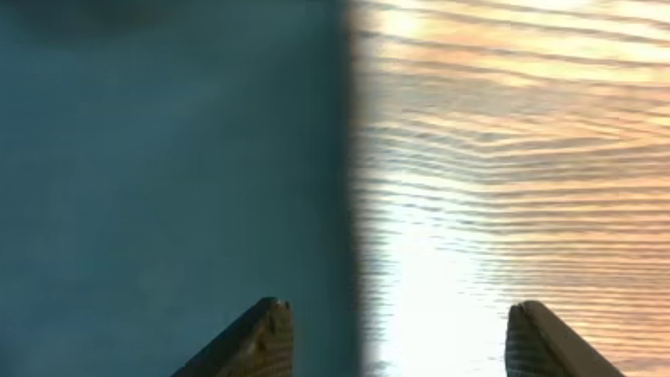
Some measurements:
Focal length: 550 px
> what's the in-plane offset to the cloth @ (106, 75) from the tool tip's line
Left by 10.7 cm, up by 0.5 cm
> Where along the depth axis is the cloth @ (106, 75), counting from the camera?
20.0 cm
